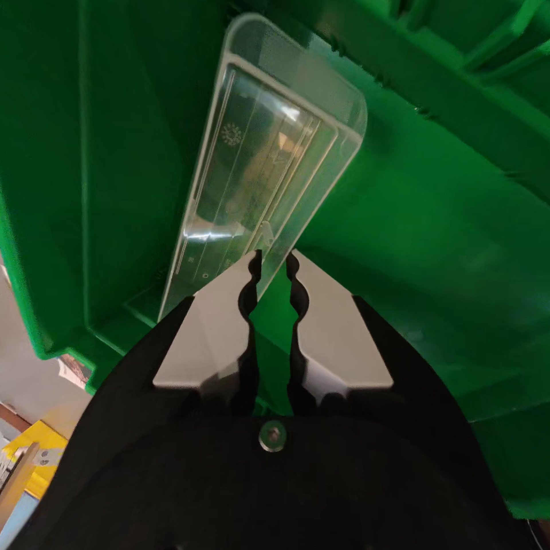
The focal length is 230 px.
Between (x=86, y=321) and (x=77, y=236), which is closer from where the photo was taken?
(x=77, y=236)

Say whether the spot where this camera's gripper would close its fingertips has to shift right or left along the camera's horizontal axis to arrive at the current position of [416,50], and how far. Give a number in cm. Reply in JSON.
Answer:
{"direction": "right", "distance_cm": 4.0}

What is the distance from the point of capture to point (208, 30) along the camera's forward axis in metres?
0.090

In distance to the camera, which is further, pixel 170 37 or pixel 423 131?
pixel 423 131

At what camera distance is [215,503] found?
0.133 ft

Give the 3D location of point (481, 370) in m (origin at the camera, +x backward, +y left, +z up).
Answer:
(-0.155, -0.139, -0.065)

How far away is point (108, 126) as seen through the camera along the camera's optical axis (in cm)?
8.3

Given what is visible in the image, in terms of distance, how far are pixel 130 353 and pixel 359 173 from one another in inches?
5.13

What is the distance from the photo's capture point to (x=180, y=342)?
0.245 feet

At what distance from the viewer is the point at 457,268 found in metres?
0.130

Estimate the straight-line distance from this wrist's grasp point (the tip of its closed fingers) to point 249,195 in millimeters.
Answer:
43

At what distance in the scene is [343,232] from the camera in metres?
0.142

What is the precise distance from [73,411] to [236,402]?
72.8 centimetres

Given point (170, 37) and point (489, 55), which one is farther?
point (170, 37)

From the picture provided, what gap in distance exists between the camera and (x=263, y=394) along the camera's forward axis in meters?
0.174

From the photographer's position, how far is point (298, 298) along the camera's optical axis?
0.336 feet

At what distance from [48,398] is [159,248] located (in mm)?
780

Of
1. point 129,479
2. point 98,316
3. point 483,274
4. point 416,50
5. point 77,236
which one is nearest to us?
point 129,479

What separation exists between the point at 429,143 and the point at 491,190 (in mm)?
36

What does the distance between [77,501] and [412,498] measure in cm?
5.9

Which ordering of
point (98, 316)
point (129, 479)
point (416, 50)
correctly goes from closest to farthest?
point (129, 479), point (416, 50), point (98, 316)

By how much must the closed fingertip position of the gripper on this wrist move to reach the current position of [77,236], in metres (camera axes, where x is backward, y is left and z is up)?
(0.049, 0.088, 0.001)

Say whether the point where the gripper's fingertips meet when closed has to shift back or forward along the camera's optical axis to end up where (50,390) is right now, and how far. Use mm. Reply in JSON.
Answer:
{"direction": "forward", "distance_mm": 418}

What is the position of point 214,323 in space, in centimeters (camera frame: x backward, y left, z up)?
(-8.2, 2.1, -1.7)

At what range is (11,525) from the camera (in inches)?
102.24

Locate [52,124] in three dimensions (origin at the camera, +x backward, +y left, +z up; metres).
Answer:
(-0.070, 0.067, 0.045)

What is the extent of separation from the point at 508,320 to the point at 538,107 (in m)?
0.124
